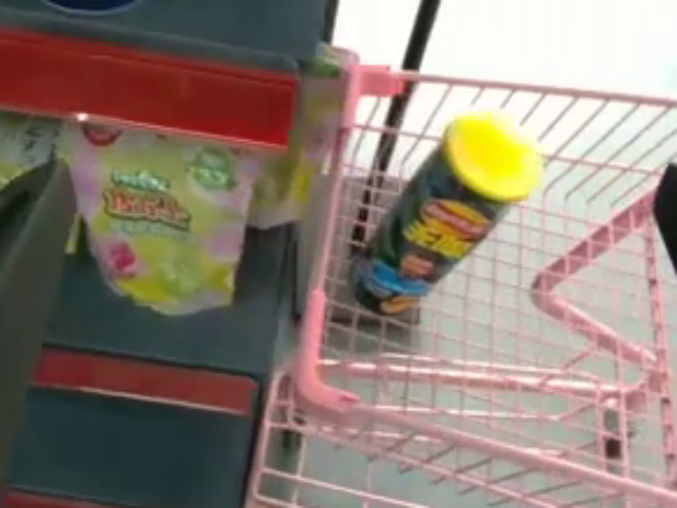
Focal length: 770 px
1. Does the lid come in narrower than 4.5 inches?
Yes
2. Does the lid need moving right or left to be centred horizontally in the frame?
left
